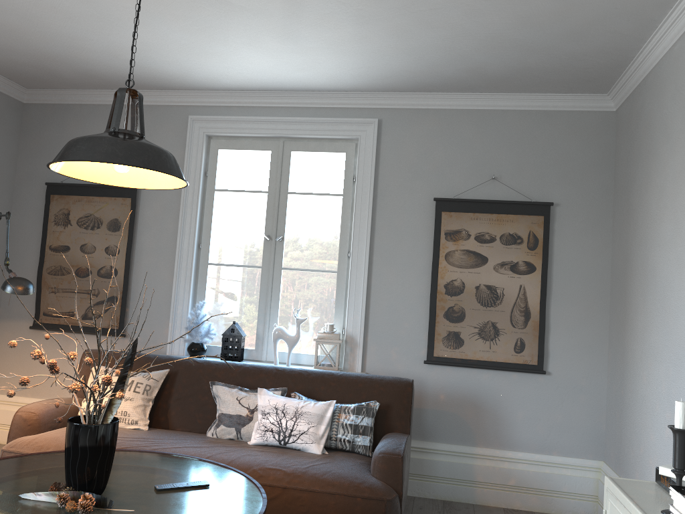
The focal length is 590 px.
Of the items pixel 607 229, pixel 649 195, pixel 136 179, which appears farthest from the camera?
pixel 607 229

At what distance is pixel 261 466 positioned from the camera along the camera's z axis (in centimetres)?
290

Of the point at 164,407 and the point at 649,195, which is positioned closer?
the point at 649,195

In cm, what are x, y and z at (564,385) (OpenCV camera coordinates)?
(145, 87, 388)

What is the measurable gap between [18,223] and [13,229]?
0.07 metres

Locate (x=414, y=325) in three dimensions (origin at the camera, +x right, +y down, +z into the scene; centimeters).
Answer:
(49, 50, 408)

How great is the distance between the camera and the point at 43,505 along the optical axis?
6.67 ft

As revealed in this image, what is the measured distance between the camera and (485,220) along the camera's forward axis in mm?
4016

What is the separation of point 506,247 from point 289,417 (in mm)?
1834

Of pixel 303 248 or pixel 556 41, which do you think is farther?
pixel 303 248

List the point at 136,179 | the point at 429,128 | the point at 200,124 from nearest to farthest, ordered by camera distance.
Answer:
the point at 136,179 → the point at 429,128 → the point at 200,124

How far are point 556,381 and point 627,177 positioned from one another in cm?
137

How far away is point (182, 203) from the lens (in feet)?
14.5

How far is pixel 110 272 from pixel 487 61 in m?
3.05

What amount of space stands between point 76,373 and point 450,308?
8.24 ft

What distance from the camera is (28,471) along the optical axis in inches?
93.8

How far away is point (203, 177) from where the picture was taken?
4.46 meters

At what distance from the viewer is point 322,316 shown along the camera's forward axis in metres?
4.24

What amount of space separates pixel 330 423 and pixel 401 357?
979 millimetres

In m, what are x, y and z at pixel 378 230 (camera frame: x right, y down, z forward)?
(0.26, -0.16, 4.18)

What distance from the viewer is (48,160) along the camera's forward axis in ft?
15.3

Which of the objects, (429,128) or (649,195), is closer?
(649,195)

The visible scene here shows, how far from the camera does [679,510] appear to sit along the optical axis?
143cm
